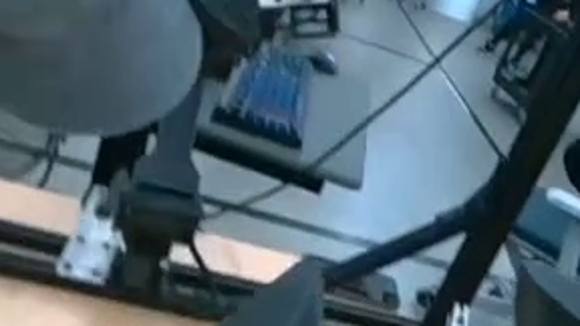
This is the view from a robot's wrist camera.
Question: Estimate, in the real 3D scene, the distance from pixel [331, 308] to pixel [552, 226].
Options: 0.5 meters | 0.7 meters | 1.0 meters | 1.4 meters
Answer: 1.4 meters

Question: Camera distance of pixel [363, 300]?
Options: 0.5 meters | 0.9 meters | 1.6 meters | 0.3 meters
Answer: 0.9 meters

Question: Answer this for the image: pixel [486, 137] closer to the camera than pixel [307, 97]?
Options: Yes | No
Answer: No

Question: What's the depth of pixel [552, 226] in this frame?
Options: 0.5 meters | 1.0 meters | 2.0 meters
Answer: 2.0 meters

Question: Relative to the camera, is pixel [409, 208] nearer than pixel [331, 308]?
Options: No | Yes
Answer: No

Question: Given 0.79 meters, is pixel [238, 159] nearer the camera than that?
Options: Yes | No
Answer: No

